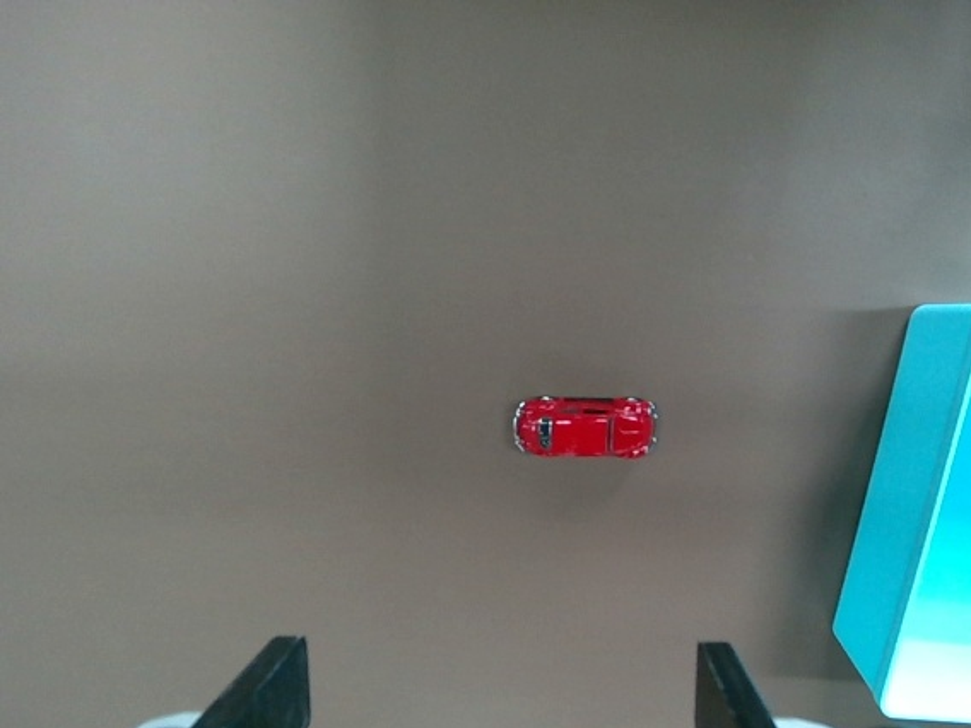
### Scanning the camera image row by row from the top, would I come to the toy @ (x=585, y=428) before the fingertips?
yes

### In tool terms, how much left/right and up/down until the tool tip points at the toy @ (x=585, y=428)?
4.0 cm to the right, 0.9 cm up

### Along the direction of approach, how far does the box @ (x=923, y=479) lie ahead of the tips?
31.2 cm

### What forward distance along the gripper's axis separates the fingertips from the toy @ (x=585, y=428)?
34.3 cm

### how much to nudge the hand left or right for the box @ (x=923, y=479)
28.5 cm to the right

